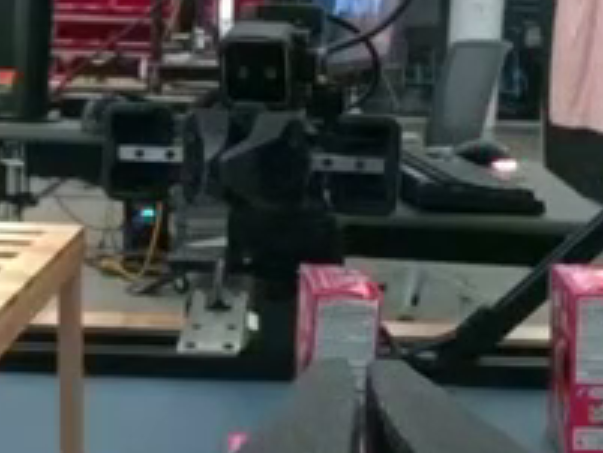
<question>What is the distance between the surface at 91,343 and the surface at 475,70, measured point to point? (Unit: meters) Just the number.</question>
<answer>3.314</answer>
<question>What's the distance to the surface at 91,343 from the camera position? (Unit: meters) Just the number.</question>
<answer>0.808</answer>
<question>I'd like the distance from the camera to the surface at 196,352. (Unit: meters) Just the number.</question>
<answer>0.767</answer>
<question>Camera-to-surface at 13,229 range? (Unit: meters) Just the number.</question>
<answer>0.482</answer>
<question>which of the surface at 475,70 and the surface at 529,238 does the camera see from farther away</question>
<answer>surface at 475,70</answer>
